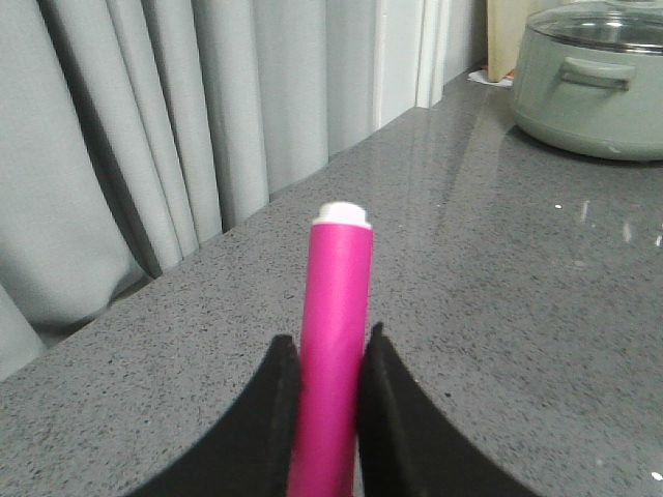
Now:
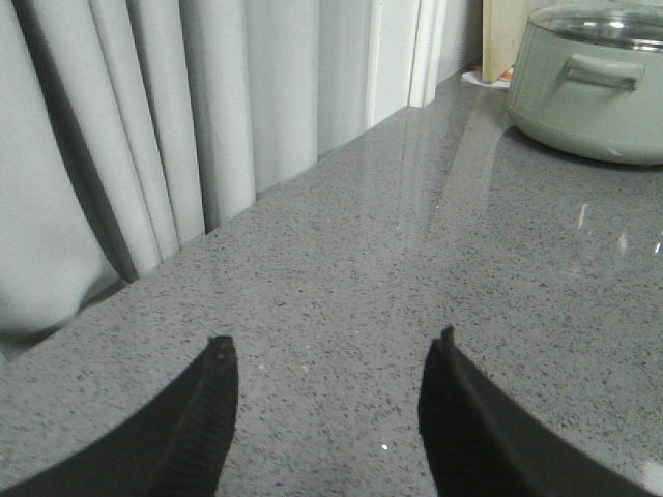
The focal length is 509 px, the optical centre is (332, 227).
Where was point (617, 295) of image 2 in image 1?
[604, 287]
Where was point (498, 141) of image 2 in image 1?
[501, 140]
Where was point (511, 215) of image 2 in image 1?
[508, 212]
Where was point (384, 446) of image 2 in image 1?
hidden
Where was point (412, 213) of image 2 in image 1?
[414, 212]
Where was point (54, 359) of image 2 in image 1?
[88, 347]
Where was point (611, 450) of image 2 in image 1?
[586, 428]
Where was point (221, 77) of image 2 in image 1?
[233, 88]
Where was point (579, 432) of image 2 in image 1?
[558, 411]
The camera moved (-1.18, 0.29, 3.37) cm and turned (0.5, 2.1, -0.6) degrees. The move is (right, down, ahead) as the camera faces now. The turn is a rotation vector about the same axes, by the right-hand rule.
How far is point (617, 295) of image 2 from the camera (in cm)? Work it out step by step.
Same point in image 1: (604, 287)
Lens distortion: small
Corrected for the turn = (604, 287) rotated by (-0.5, -2.1, 0.6) degrees = (580, 293)
Shift in x = 580 - 617 = -37 px
Pixels from centre = 580 - 332 = 248 px
Depth = (focal length * move right - pixels from centre * move ahead) / shift = (509 * (-1.18) - 248 * 3.37) / (-37) = (-600.62 - 835.76) / (-37) = -1436.38 / (-37) = 38.8 cm
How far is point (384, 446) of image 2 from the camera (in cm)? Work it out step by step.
Same point in image 1: hidden, so can't triangulate
Estimated depth: about 27.9 cm
